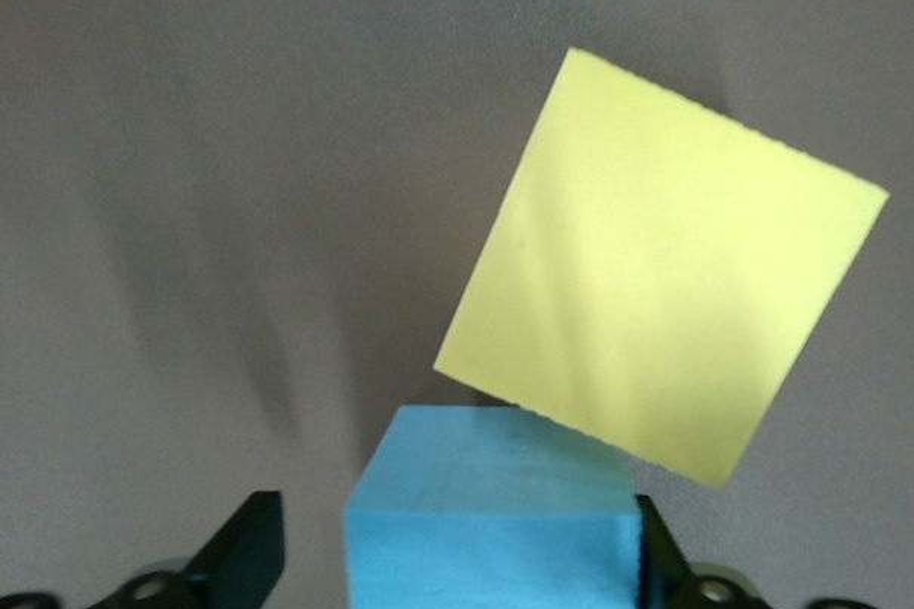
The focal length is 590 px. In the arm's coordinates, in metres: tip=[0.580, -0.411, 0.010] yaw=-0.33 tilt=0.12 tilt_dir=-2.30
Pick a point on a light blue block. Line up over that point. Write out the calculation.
Light blue block: at (491, 544)
Spot straight below the gripper: (451, 528)
Error right in the picture ~ 0.013 m
Error up in the picture ~ 0.024 m (measured parallel to the ground, though from here the point appears below the landing spot)
Picture right, in the arm's axes = (cos(yaw), sin(yaw)) = (cos(-0.33), sin(-0.33)) = (0.946, -0.324)
Picture up, in the arm's axes = (-sin(yaw), cos(yaw)) = (0.324, 0.946)
Move = error right * picture right + error up * picture up = 0.013 * (0.946, -0.324) + 0.024 * (0.324, 0.946) = (0.020, 0.018) m
Goal = tip + move = (0.580, -0.411) + (0.020, 0.018) = (0.600, -0.393) m
Distance to move = sqrt(0.020**2 + 0.018**2) = 0.027 m
Lined up to begin with (within 0.02 m)? 0.027 >= 0.02, so no
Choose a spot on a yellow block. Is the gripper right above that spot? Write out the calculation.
Yellow block: at (663, 265)
Spot straight below the gripper: (451, 528)
Error right in the picture ~ 0.045 m
Error up in the picture ~ 0.079 m
Picture right, in the arm's axes = (cos(yaw), sin(yaw)) = (cos(-0.33), sin(-0.33)) = (0.946, -0.324)
Picture up, in the arm's axes = (-sin(yaw), cos(yaw)) = (0.324, 0.946)
Move = error right * picture right + error up * picture up = 0.045 * (0.946, -0.324) + 0.079 * (0.324, 0.946) = (0.068, 0.060) m
Goal = tip + move = (0.580, -0.411) + (0.068, 0.060) = (0.648, -0.351) m
Distance to move = sqrt(0.068**2 + 0.060**2) = 0.091 m
Lined up (within 0.02 m)? 0.091 >= 0.02, so no
